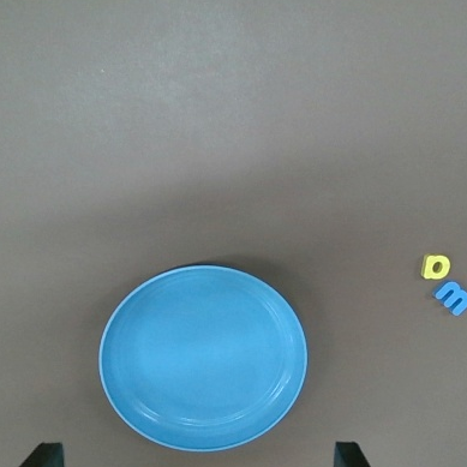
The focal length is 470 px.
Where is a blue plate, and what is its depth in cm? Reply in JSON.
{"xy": [203, 347], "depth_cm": 46.0}
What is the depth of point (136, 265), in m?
0.435
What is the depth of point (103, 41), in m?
0.377
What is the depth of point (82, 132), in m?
0.396
